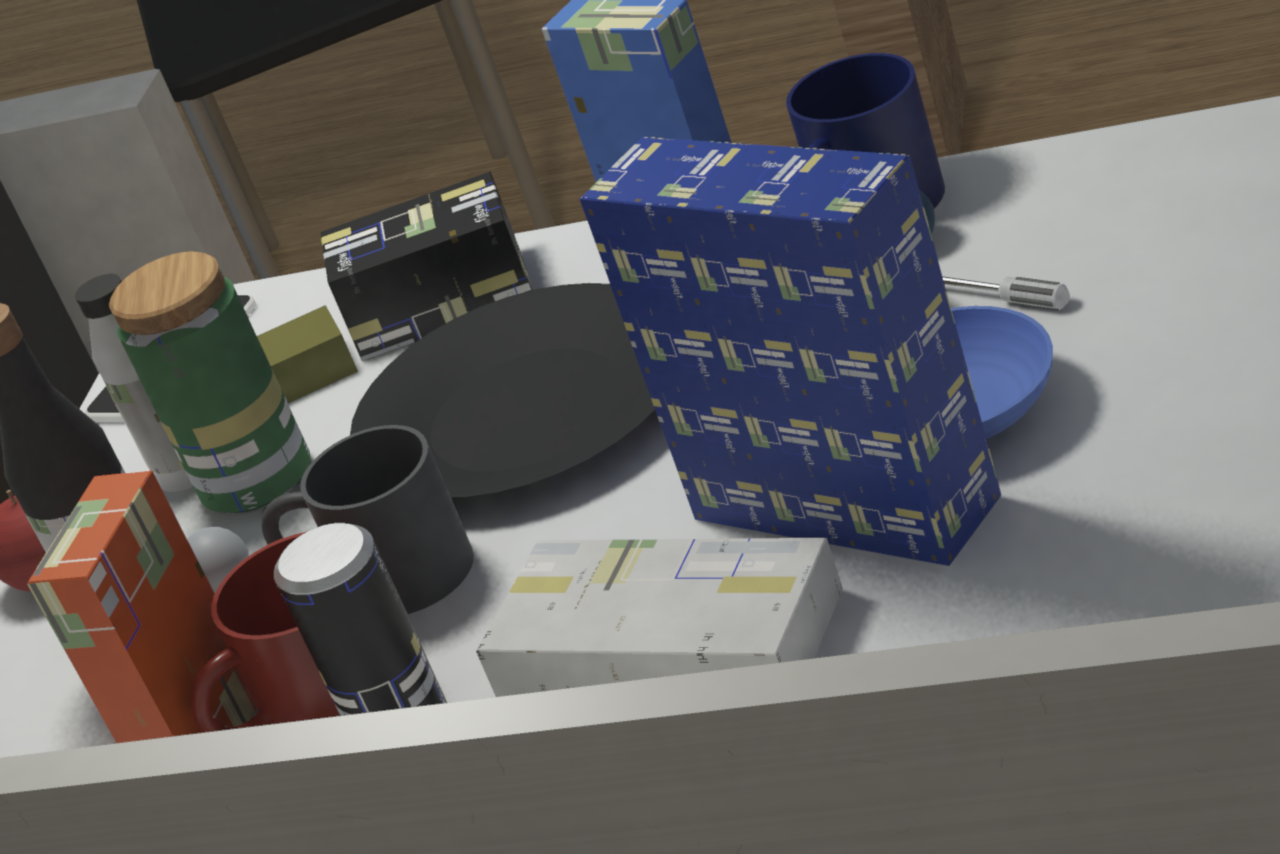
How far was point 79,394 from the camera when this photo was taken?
10.560ft

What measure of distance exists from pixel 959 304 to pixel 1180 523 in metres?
0.27

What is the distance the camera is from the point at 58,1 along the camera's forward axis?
4956 millimetres

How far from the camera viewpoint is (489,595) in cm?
140.0

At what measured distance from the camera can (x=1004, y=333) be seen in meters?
1.42

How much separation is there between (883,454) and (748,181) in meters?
0.16

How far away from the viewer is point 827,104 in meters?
1.62

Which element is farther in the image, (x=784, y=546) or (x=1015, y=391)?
(x=1015, y=391)

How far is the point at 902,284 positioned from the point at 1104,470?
0.594ft

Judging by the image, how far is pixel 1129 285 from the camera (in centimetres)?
146.1

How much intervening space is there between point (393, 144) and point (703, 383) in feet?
8.92

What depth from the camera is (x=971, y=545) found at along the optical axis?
1309mm

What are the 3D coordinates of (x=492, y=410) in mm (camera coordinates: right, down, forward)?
(-92, -10, 1549)

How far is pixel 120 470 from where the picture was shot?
139.9 centimetres

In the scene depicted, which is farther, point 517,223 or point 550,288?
point 517,223

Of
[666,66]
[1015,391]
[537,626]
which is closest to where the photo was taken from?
[537,626]

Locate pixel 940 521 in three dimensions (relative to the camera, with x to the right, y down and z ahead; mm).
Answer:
(156, 49, 1286)
